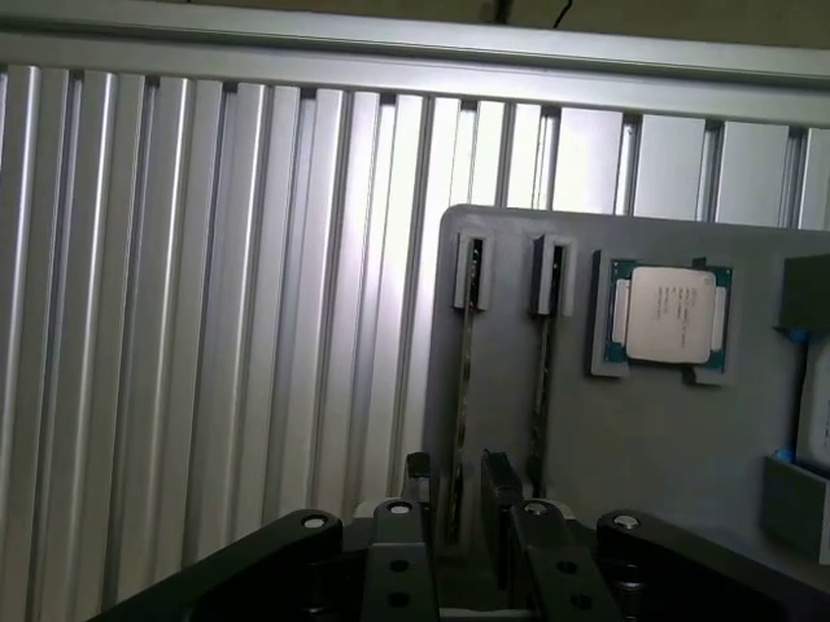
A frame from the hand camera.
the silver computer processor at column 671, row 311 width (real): 3.8cm
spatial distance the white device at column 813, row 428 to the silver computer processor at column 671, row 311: 7.9cm
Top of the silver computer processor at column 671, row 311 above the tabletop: 2.2cm
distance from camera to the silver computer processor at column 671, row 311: 22.5cm
